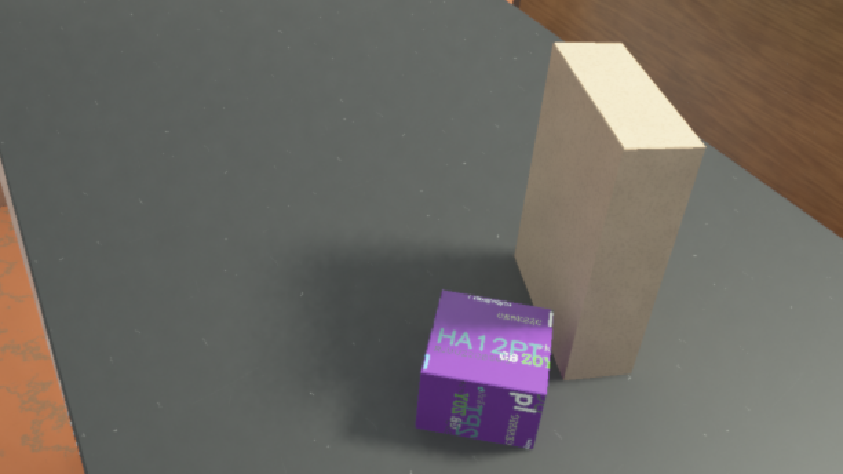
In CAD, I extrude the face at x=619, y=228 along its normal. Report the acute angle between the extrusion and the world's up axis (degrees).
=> About 90 degrees
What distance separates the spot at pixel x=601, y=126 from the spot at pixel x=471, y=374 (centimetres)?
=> About 17.7 cm
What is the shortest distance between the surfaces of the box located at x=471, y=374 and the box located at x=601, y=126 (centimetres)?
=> About 1.1 cm
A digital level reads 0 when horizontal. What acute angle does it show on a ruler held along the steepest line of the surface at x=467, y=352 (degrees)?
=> About 0 degrees
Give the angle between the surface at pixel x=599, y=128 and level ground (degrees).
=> About 89 degrees
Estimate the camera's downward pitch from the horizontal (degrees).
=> About 38 degrees
